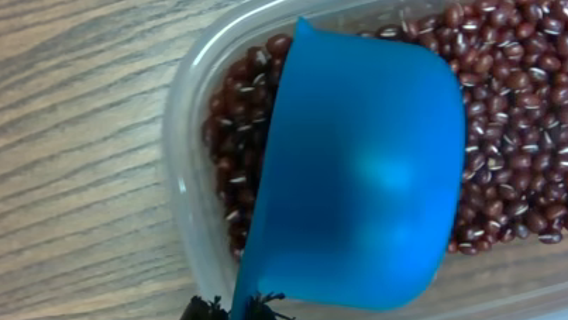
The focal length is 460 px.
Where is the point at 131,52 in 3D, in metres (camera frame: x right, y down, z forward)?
(-0.065, -0.046, 0.190)

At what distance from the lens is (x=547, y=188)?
17.3 centimetres

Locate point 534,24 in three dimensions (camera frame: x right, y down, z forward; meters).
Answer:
(0.086, -0.047, 0.165)

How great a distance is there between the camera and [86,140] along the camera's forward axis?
0.19 meters

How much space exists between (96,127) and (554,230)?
0.604ft

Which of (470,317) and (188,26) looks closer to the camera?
(188,26)

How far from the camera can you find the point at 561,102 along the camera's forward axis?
168 millimetres

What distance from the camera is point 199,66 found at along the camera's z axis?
0.632 feet

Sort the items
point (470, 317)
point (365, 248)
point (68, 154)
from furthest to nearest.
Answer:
point (470, 317)
point (68, 154)
point (365, 248)

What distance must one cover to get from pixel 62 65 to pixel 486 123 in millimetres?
172

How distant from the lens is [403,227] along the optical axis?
0.14 metres

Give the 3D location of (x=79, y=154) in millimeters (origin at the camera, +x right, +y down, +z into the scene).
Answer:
(-90, -2, 193)

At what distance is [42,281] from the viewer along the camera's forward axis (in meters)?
0.20

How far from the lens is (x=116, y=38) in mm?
189

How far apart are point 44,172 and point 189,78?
7.7cm

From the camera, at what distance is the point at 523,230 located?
177 millimetres

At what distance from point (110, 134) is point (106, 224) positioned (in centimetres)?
4.1

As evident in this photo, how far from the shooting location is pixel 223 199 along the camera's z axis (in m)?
0.18

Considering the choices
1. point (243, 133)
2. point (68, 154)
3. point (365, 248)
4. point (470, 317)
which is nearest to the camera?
point (365, 248)

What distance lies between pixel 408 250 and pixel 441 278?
89mm

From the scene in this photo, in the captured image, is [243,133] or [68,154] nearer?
[243,133]

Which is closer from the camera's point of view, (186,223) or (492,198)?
(492,198)

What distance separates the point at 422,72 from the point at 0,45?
0.558 feet
